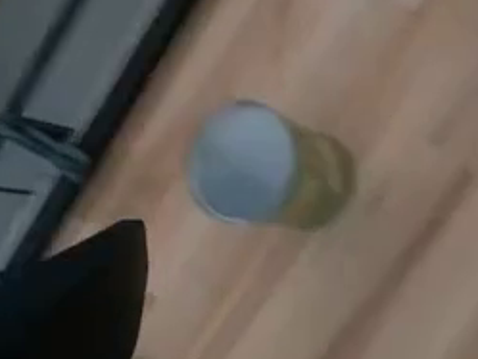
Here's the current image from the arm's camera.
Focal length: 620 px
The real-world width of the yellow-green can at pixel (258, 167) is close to 5.9 cm.
